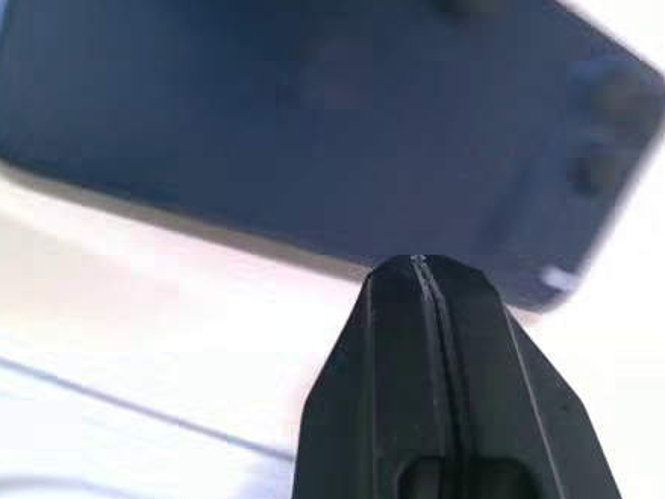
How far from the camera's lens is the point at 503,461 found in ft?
0.184

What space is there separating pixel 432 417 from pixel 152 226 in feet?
0.423

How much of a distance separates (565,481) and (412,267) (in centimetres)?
3.5

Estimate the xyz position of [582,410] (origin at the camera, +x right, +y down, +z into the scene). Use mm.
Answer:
(28, 18, 65)

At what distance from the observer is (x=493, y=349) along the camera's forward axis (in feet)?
0.221

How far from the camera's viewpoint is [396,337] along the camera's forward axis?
68mm

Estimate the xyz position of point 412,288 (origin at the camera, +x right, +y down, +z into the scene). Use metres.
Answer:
(0.010, 0.005, 0.077)

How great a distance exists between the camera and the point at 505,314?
0.073 m

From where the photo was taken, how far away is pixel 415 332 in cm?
6.9

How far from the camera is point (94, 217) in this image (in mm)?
168

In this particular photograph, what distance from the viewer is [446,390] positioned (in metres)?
0.063

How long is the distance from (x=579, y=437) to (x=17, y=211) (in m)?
0.150

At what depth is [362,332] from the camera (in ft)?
0.233

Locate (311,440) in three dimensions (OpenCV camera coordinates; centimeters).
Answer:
(-0.2, 2.0, 6.3)

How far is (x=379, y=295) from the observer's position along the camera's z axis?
7.6 centimetres

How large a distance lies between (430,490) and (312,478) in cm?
1.2
